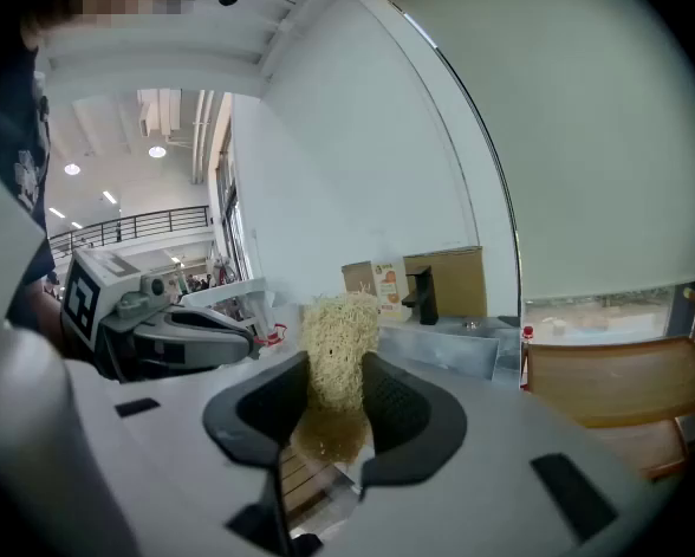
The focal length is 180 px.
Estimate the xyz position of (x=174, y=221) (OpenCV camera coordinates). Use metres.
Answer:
(-5.312, -1.688, 3.957)

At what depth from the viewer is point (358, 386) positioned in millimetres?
92

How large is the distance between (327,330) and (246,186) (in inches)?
89.01

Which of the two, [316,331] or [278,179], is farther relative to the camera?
[278,179]

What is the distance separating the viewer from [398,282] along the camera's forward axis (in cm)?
55.0

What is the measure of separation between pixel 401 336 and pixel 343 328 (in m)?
0.491

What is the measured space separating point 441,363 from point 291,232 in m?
1.157

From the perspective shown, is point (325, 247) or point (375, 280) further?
point (325, 247)

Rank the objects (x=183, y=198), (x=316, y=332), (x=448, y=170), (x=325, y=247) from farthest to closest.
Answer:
(x=183, y=198)
(x=325, y=247)
(x=448, y=170)
(x=316, y=332)

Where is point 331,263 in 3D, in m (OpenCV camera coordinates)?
(-0.087, -0.084, 0.969)

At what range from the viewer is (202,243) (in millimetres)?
4784

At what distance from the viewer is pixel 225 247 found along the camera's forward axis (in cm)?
440.4

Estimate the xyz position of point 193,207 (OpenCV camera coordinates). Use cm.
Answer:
(-493.1, -223.0, 433.0)

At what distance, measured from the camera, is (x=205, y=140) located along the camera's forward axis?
324.2 cm

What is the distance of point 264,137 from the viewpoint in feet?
4.119

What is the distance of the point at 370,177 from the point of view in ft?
2.201

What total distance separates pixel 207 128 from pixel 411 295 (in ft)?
19.489

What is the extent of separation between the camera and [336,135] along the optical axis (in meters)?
0.733

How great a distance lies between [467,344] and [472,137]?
0.563 m

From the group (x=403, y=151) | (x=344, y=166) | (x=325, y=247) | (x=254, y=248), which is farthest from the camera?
(x=254, y=248)

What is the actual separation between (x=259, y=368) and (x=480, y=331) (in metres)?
0.504

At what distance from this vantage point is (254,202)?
1.601 metres

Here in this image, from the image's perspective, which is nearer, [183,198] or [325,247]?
[325,247]
